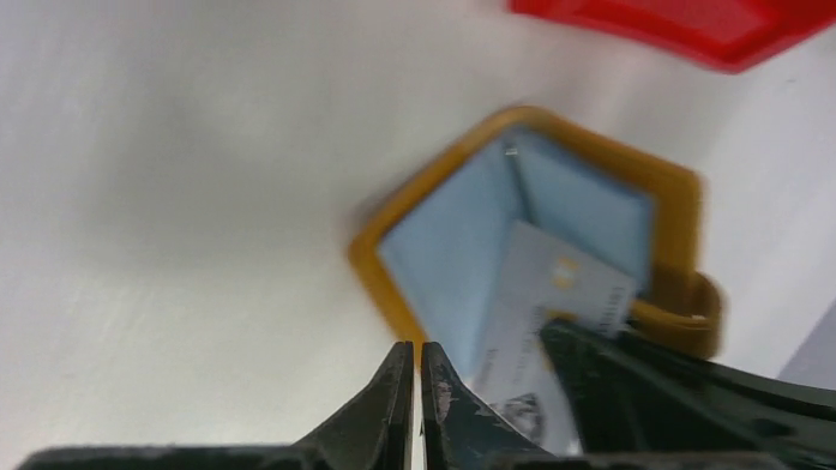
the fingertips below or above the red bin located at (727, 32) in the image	below
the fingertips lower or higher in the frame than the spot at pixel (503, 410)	higher
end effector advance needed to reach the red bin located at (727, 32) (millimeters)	101
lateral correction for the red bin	right
